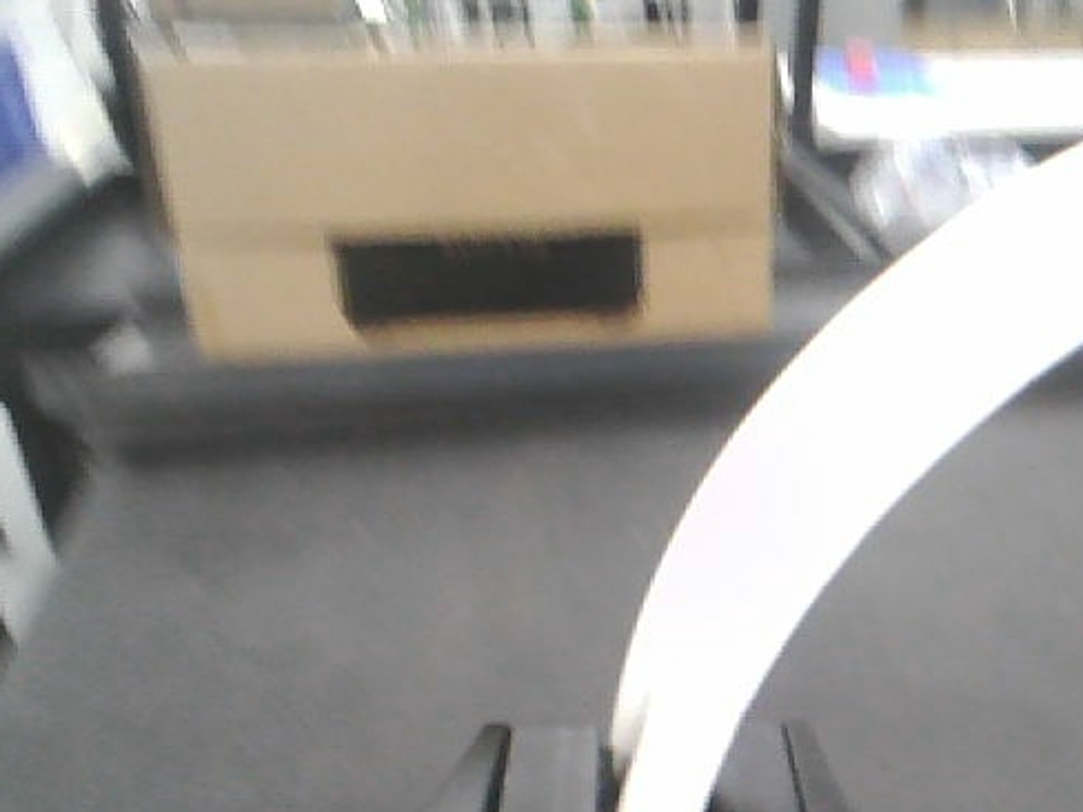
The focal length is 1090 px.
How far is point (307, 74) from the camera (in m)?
0.768
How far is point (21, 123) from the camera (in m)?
1.368
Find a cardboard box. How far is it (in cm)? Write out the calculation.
Pixel: (347, 189)
Edges: (166, 204), (768, 197)
Size in pixels = sqrt((768 - 166)**2 + (204 - 197)**2) = 602 px
Physical size ~ 44.2 cm
Distance from the camera = focal length * physical size / size in pixels = 1090 * 44.2 / 602 = 80.0 cm
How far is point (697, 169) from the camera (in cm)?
83.3
